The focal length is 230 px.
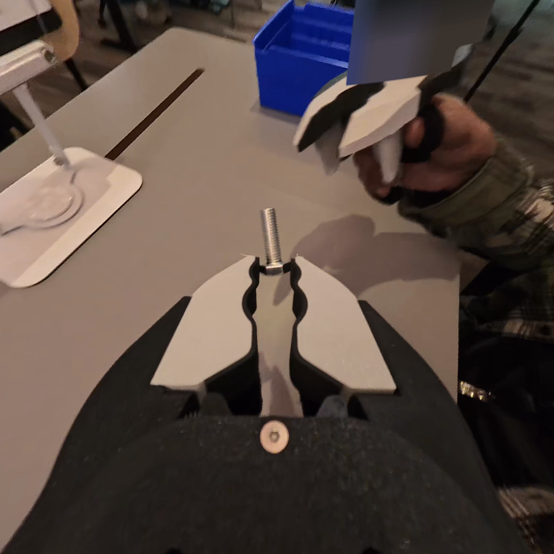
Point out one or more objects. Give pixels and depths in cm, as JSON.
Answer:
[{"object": "grey table", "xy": [195, 156], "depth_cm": 41.2}, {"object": "silver bolt", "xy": [270, 233], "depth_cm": 13.0}, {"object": "blue bin", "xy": [288, 78], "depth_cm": 41.4}]

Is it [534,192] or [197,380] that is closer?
[197,380]

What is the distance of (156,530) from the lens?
0.124ft

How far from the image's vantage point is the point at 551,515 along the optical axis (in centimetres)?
21.7

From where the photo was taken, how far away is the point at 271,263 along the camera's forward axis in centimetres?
13.4

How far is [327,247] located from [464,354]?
0.25 metres

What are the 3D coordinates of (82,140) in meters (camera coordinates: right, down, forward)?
(-0.346, -0.243, 0.414)

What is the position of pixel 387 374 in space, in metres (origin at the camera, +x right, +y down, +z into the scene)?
(0.032, 0.028, 0.067)

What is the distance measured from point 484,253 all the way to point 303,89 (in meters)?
0.40

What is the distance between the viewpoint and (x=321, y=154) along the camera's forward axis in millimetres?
193

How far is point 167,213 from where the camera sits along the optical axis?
14.00 inches

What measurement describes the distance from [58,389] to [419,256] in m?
0.48

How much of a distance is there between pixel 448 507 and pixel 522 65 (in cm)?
375.5

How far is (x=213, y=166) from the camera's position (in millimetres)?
403

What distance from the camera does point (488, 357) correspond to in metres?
0.32

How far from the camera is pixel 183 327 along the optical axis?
0.08 metres

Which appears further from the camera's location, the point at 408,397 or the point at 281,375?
the point at 281,375

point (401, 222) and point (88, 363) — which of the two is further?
point (401, 222)
